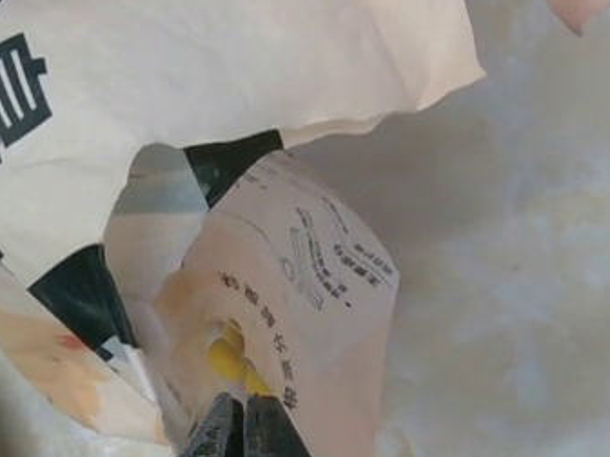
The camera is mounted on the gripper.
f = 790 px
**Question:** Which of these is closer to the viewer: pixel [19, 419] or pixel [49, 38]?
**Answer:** pixel [49, 38]

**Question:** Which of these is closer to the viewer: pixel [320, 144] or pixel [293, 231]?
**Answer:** pixel [293, 231]

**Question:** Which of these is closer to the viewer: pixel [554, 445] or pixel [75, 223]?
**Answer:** pixel [75, 223]

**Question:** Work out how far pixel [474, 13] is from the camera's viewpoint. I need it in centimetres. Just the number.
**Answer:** 33.5

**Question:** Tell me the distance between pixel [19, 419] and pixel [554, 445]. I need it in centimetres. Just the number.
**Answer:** 22.0

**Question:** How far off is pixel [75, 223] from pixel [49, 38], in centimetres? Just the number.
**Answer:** 3.6

